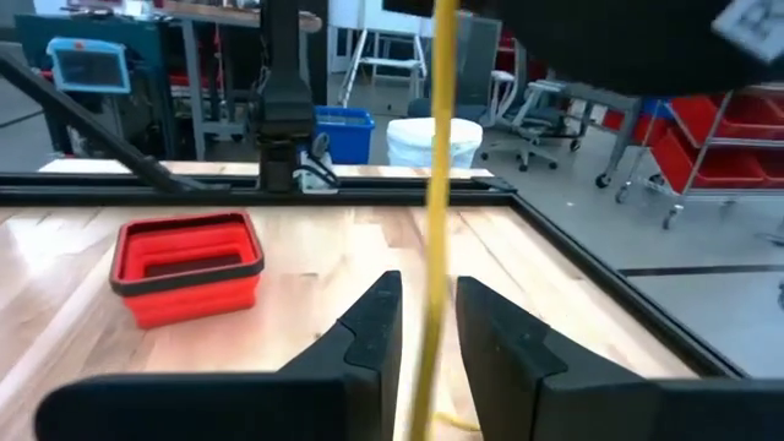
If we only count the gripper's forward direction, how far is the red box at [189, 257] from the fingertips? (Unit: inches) 10.8 inches
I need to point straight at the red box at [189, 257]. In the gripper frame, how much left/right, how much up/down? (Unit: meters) left 0.223 meters, down 0.122 meters
